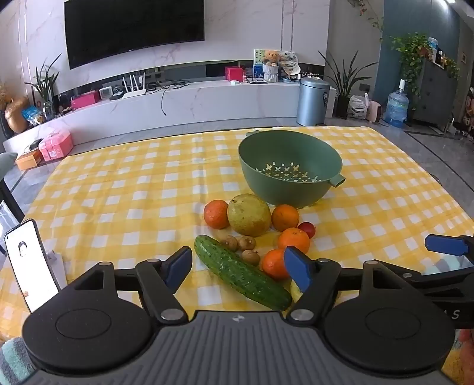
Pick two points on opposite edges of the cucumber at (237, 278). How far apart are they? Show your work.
Actual size ≈ 3.7 cm
Edges: (232, 287), (248, 263)
Size in pixels = √((248 − 232)² + (287 − 263)²) = 29 px
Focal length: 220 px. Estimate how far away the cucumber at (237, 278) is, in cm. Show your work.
Distance = focal length × actual size / size in pixels = 220 × 3.7 / 29 = 28.1 cm
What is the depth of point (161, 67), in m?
1.615
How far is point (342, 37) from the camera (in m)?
1.635
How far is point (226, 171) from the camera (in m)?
0.489
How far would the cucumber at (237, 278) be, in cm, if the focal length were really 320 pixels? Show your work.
Distance = focal length × actual size / size in pixels = 320 × 3.7 / 29 = 40.8 cm
